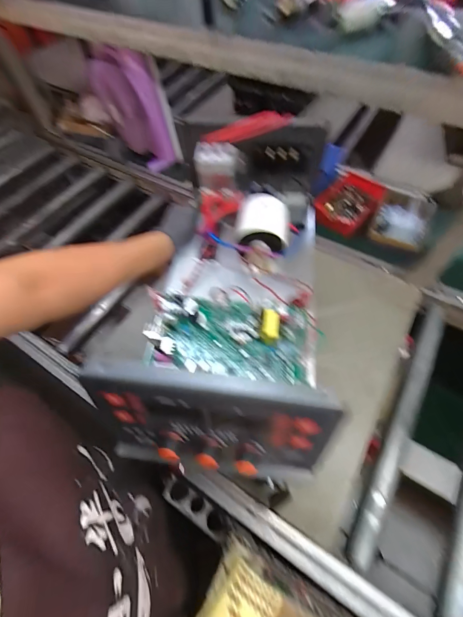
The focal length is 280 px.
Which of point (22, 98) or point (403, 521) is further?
point (22, 98)

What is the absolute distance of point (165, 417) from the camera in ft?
0.91

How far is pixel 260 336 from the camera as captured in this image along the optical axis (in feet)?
1.21

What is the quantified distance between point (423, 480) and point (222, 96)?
1.59m

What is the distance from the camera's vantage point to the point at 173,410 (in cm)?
25.9

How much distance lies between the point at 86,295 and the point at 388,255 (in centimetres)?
72.8

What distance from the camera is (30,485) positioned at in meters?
0.18

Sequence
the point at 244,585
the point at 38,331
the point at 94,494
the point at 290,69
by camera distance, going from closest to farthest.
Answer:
the point at 94,494 < the point at 244,585 < the point at 290,69 < the point at 38,331

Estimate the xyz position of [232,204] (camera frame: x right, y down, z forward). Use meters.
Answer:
(0.002, -0.167, 0.450)

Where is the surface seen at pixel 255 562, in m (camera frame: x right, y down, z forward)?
(0.038, 0.397, 0.438)

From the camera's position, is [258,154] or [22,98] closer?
[258,154]

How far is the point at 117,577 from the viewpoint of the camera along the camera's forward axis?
0.634ft

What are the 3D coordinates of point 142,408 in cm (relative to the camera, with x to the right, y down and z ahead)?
(-8.5, 9.6, 26.8)

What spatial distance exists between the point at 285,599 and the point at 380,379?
0.42 m

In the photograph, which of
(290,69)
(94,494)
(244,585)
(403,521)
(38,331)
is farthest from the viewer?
(403,521)

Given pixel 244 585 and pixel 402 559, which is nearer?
pixel 244 585

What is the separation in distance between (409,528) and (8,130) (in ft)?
6.60

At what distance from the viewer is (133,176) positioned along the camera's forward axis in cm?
106.3

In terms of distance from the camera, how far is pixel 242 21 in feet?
1.94

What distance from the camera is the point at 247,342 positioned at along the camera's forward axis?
37.2 cm

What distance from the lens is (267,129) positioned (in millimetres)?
417

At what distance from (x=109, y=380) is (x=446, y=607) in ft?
2.10

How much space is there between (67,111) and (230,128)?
4.037 feet
